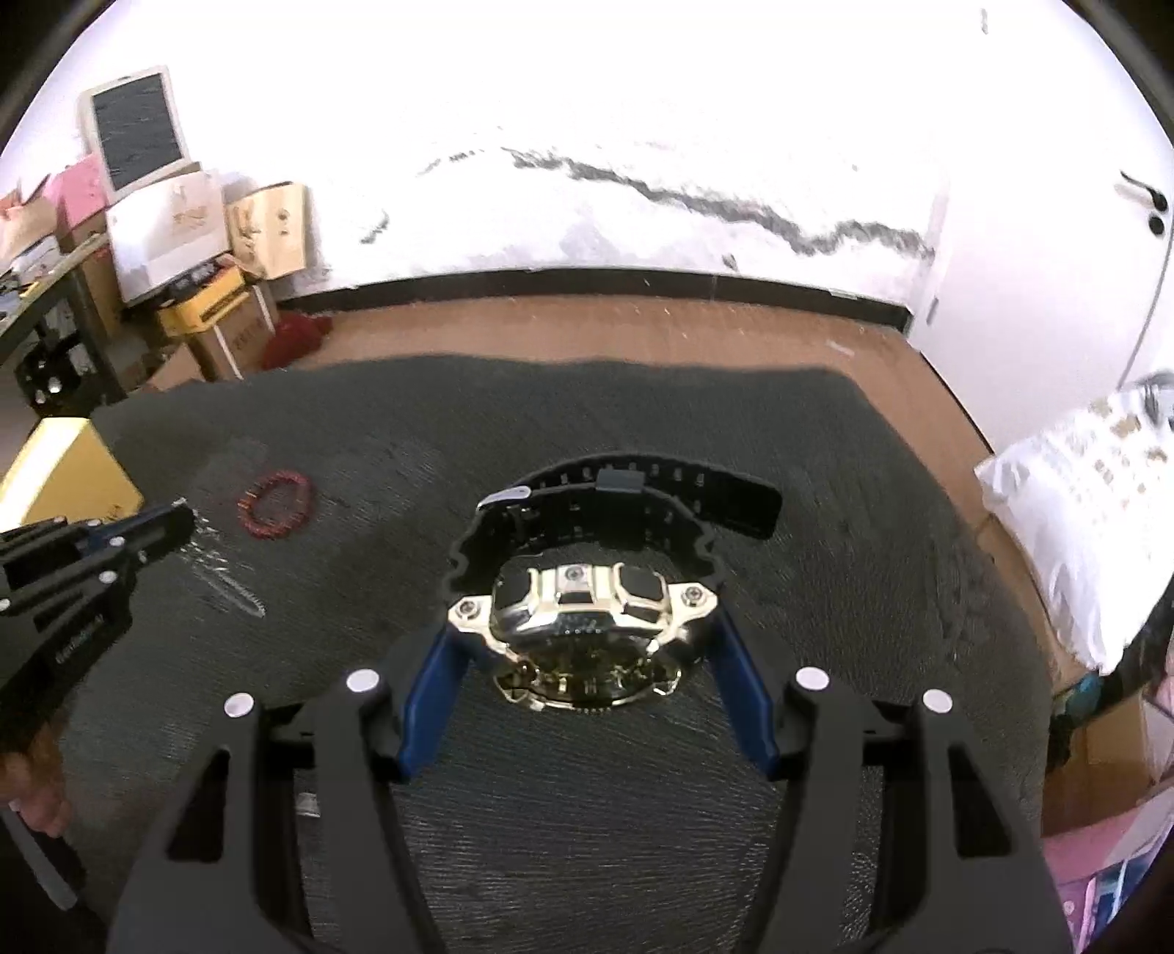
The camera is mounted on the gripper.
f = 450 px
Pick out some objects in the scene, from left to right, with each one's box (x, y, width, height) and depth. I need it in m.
brown cardboard box: [187, 283, 89, 97]; 1.074 m
brown cardboard box: [226, 183, 81, 97]; 1.037 m
red bead bracelet: [238, 470, 75, 69]; 0.253 m
red cloth: [261, 312, 71, 58]; 1.231 m

